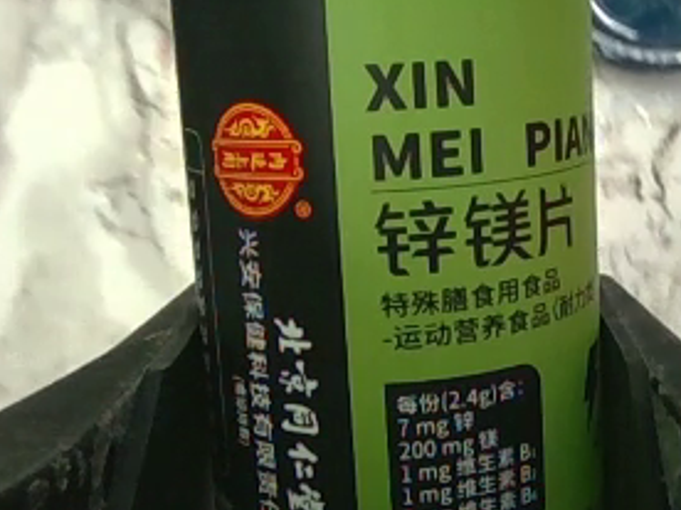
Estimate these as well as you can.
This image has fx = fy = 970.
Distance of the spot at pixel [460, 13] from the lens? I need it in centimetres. 9.2 centimetres
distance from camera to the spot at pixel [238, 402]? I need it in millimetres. 110 millimetres
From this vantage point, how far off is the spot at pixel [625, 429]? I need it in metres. 0.110 metres
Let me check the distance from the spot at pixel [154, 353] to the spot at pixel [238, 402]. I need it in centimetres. 1.2 centimetres
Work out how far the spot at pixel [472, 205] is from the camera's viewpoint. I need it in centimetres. 9.6 centimetres
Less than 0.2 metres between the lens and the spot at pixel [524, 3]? yes
